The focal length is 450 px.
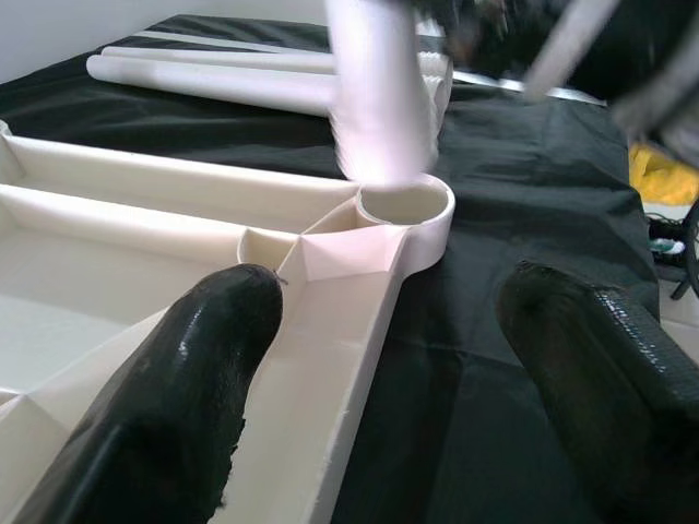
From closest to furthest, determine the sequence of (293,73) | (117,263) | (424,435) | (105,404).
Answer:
(105,404)
(424,435)
(117,263)
(293,73)

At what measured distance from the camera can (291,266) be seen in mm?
223

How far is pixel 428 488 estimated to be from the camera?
0.585ft

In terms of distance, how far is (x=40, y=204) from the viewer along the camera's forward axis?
0.276 meters

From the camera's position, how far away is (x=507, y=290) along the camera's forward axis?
0.327 feet

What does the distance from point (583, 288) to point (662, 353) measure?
16 mm

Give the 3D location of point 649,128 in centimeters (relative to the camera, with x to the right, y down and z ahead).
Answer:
(10.2, -4.4, 15.4)

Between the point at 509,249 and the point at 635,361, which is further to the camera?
the point at 509,249

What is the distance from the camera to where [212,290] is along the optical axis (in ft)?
0.257

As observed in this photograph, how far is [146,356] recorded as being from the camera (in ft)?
0.205

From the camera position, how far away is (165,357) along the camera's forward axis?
6.2 cm

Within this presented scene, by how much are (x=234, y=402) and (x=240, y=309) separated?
1.6 cm

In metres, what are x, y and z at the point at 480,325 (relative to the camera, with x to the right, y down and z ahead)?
(0.067, 0.038, 0.237)

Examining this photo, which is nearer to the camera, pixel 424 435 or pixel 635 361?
pixel 635 361

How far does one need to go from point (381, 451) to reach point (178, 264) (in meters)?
0.151

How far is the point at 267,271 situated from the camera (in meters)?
0.096

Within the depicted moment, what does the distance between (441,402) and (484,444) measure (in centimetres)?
2.6

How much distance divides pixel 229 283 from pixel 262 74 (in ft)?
1.226

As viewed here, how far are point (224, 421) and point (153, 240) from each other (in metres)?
0.219

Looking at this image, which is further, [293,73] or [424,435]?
[293,73]

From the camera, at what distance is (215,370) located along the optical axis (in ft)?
0.218

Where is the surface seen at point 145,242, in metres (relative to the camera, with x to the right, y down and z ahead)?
(-0.125, -0.007, 0.261)

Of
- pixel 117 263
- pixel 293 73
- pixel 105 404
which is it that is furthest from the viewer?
pixel 293 73
